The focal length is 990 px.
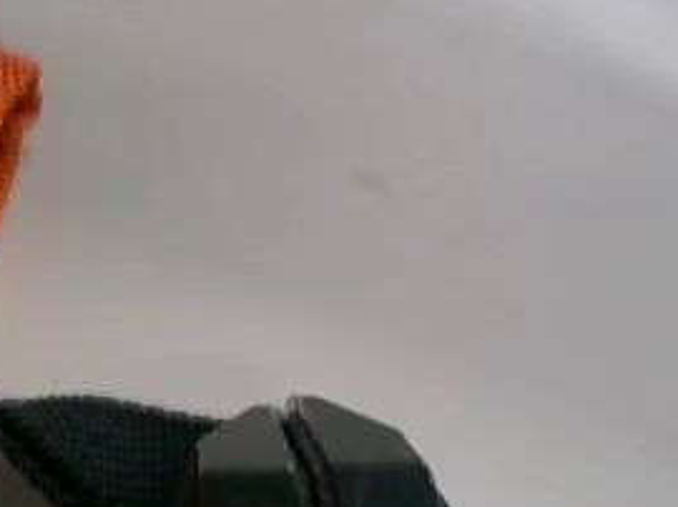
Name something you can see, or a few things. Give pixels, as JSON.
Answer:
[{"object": "black tie strap", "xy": [59, 445]}]

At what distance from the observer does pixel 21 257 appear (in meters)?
0.115

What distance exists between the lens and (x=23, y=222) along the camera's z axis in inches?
4.67

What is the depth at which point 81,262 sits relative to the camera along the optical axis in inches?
4.59

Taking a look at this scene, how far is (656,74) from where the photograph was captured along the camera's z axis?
0.184 metres

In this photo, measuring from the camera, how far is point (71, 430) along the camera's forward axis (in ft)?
0.303

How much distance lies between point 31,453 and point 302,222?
5.3cm

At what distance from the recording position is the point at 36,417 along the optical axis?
9.3 centimetres

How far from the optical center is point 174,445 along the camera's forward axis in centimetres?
9.1

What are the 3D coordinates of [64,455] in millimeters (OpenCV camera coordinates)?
(-26, 19, 90)

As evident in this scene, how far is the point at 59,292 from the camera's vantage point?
0.371 ft

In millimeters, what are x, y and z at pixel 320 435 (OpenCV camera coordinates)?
(-2, 15, 82)

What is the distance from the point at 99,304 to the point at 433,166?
5.7cm
